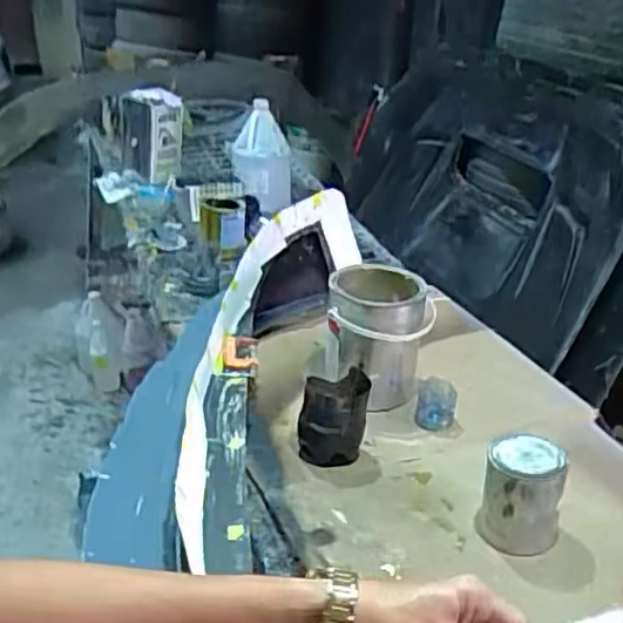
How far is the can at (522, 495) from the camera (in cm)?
95.9
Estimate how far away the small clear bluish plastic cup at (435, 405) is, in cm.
120.3
